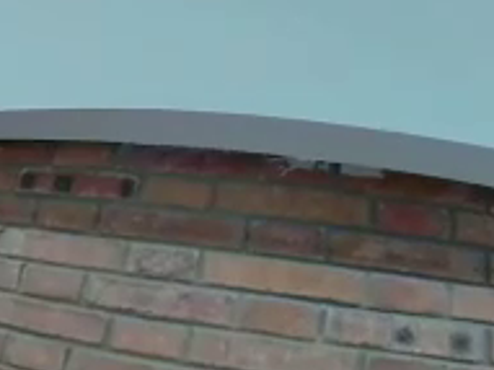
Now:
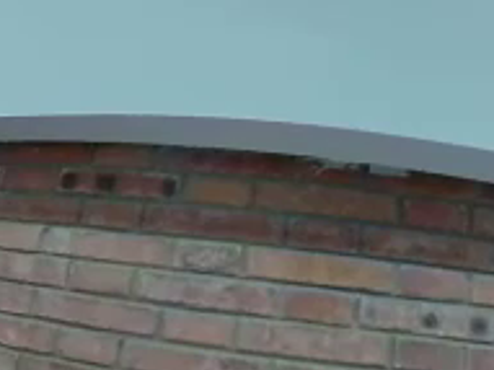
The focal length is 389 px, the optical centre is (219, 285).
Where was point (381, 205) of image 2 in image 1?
[352, 208]
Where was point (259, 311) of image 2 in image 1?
[214, 321]
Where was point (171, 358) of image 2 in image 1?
[118, 369]
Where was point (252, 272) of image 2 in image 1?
[208, 279]
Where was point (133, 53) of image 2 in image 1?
[89, 46]
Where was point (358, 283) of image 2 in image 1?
[324, 292]
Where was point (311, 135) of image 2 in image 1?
[270, 129]
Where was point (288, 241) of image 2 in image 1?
[248, 246]
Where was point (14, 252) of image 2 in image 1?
out of view
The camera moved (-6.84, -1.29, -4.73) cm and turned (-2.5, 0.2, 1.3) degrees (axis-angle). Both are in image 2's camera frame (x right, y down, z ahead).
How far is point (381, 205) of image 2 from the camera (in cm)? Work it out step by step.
Same point in image 1: (352, 208)
Lens distortion: too large to triangulate
Depth ≈ 59.0 cm
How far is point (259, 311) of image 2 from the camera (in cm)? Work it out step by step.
Same point in image 1: (214, 321)
Lens distortion: small
Corrected for the turn = (214, 321) rotated by (2.5, -0.2, -1.3) degrees = (213, 304)
Shift in x = 213 - 259 = -46 px
Pixels from centre = 213 - 219 = -6 px
Depth = (focal length * move right - pixels from centre * move ahead) / shift = (389 * (-6.84) - (-6) * (-4.73)) / (-46) = (-2660.76 - 28.38) / (-46) = -2689.14 / (-46) = 58.5 cm
